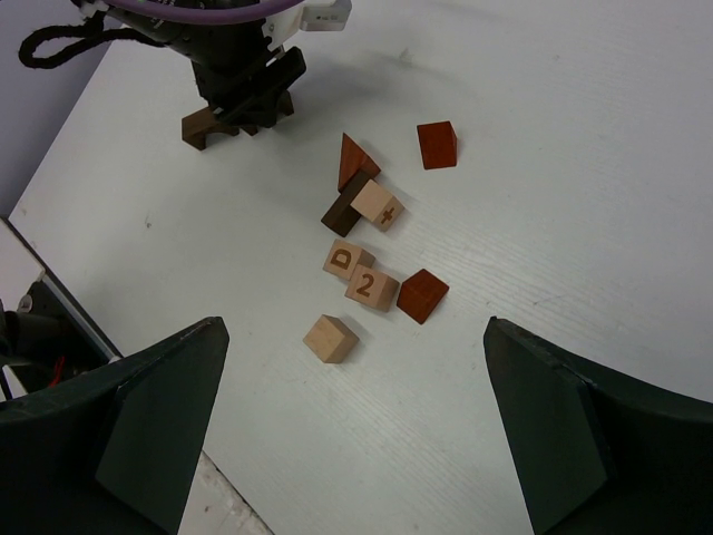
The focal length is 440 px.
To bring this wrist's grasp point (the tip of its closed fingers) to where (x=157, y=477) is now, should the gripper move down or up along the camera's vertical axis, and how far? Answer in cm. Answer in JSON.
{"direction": "down", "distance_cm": 2.8}

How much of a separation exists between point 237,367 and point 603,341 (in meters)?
0.321

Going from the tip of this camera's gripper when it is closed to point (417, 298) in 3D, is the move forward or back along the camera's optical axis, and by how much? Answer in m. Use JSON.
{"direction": "forward", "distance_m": 0.208}

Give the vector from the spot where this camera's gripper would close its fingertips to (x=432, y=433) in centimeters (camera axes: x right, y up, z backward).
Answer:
(6.3, -11.1, -19.6)

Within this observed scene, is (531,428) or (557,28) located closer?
(531,428)

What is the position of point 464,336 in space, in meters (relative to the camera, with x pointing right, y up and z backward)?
(0.089, -0.056, -0.352)

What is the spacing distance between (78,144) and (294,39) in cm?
37.2

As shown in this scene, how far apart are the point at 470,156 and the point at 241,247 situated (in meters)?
0.248

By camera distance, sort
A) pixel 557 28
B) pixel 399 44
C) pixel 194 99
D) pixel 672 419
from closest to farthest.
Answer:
pixel 672 419 < pixel 557 28 < pixel 399 44 < pixel 194 99

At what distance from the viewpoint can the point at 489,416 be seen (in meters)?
0.331

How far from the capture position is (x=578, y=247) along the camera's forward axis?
0.331 metres

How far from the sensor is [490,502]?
0.317 m

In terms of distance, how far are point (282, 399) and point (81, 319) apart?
312 mm

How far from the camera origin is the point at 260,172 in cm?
47.9

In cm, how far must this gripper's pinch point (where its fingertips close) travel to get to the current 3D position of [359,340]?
24.3

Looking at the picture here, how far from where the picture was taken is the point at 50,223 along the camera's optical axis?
2.051ft

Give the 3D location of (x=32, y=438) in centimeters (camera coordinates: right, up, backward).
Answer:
(-4.6, -2.5, -6.2)

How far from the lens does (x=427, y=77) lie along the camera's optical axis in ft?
1.373

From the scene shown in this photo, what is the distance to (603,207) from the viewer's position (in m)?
0.330

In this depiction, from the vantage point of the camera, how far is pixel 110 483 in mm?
81

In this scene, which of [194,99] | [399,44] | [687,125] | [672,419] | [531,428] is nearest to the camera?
[672,419]

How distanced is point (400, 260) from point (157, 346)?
293mm

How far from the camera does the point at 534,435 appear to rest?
0.351 ft

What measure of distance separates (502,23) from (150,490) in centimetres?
44.5

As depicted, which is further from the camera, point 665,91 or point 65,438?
point 665,91

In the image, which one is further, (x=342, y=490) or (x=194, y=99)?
(x=194, y=99)

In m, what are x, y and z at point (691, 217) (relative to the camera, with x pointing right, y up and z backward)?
(0.238, 0.034, -0.305)
